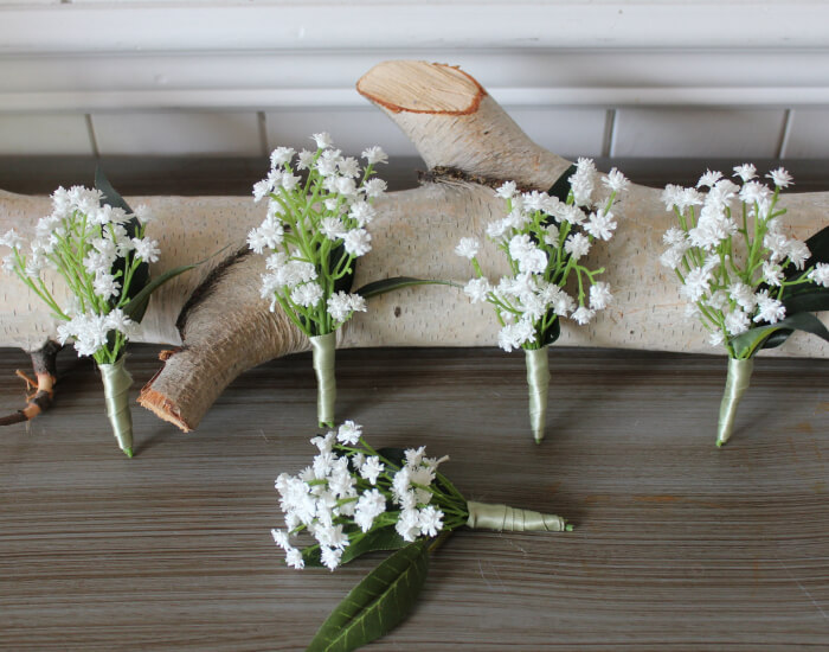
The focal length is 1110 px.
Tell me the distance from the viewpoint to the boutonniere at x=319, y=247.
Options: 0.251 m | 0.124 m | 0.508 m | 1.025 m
0.508 m
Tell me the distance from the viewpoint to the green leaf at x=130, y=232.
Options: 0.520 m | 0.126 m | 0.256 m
0.520 m
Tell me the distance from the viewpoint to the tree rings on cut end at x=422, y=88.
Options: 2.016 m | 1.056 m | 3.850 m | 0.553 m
0.553 m
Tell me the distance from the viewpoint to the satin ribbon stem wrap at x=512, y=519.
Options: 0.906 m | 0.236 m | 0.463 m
0.463 m
